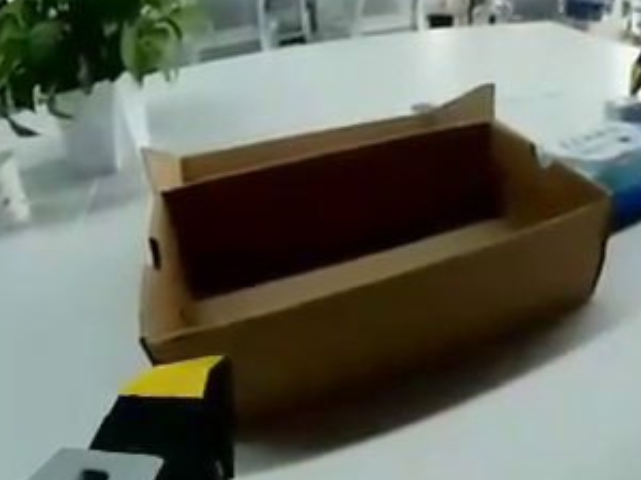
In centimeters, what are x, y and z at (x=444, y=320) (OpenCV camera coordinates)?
(7.0, 4.7, 25.5)

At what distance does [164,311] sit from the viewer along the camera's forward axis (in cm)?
25.6

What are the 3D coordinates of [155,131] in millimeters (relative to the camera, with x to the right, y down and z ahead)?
(-288, -163, 719)

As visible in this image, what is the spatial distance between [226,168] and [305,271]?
17.2cm

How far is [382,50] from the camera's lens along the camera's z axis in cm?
97.0

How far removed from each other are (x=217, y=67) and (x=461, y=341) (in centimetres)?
95.4

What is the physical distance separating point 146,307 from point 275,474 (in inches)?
4.49

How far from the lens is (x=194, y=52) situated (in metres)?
2.41

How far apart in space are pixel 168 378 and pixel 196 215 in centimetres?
25.0

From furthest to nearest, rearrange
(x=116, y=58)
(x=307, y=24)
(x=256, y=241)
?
(x=307, y=24), (x=116, y=58), (x=256, y=241)

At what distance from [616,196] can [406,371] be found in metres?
0.24

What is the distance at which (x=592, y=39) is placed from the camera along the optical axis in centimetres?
93.4

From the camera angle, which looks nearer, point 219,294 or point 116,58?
point 219,294

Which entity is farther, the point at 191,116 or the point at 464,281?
the point at 191,116

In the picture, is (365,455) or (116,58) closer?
(365,455)

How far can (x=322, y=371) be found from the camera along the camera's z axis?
0.832ft

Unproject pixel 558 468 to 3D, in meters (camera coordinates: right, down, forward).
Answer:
(0.115, 0.132, 0.203)

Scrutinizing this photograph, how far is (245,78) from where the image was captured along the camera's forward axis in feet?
2.98

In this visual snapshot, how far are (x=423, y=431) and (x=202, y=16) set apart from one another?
0.63 meters

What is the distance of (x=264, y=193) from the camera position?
1.162 feet

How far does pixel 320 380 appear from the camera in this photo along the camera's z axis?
25.8cm

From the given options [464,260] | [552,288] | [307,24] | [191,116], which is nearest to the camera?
[464,260]

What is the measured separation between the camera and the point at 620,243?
331mm
